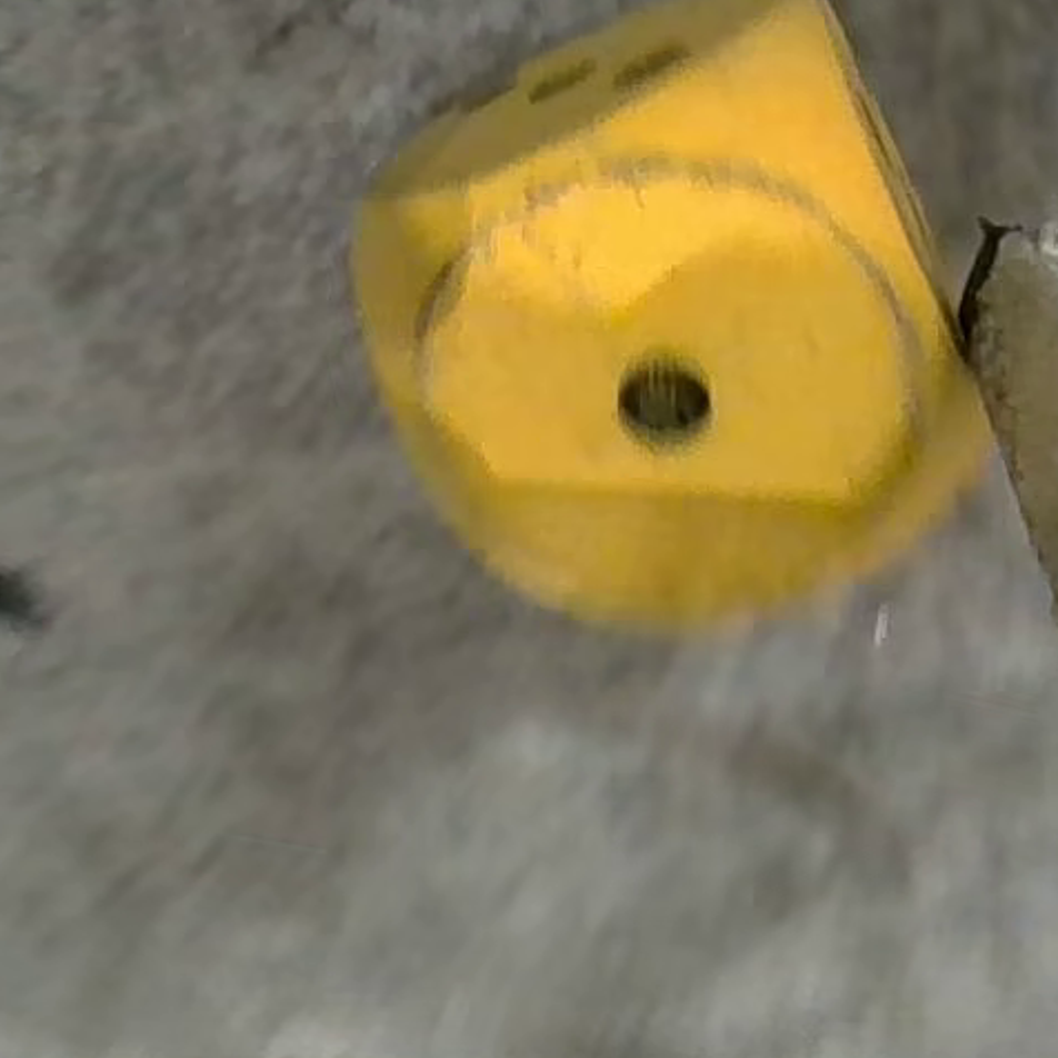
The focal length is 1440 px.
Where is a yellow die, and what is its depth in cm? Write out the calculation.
Location: (676, 390)
Edges: (401, 439), (922, 222)
Apparent span = sqrt((922 - 401)**2 + (439 - 222)**2) = 564 px
True span ~ 4.9 cm
Distance from the camera = focal length * true span / apparent span = 1440 * 4.9 / 564 = 12.5 cm
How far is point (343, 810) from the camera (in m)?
0.227
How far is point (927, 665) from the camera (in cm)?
19.4
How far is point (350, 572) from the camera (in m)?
0.210
